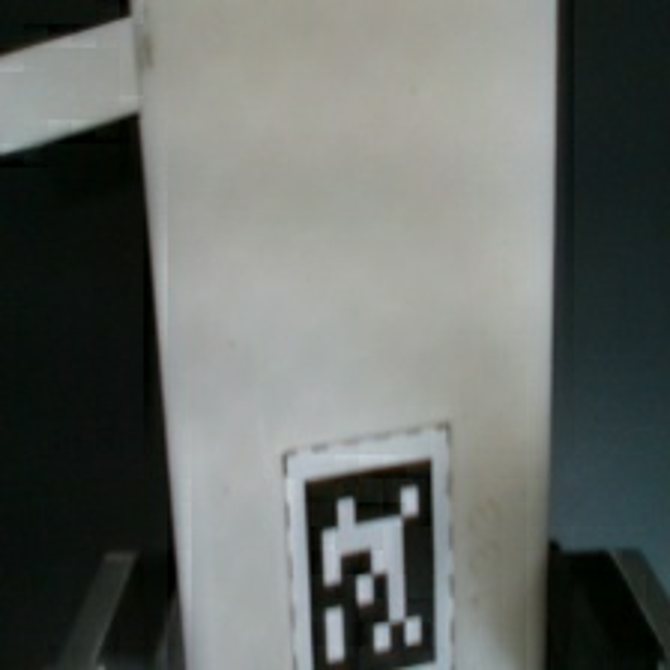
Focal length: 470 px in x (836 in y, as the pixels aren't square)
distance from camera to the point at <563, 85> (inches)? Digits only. 9.0
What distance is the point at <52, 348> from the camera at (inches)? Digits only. 9.2
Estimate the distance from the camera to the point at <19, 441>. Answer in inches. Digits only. 9.5
